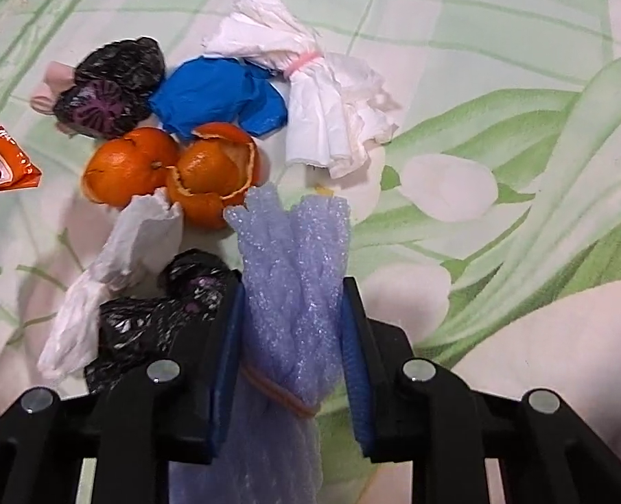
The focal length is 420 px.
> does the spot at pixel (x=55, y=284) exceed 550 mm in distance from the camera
No
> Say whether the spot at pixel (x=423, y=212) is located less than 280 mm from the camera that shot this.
Yes
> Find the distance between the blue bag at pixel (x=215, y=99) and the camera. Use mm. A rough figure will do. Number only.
240
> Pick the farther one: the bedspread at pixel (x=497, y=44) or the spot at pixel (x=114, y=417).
bedspread at pixel (x=497, y=44)
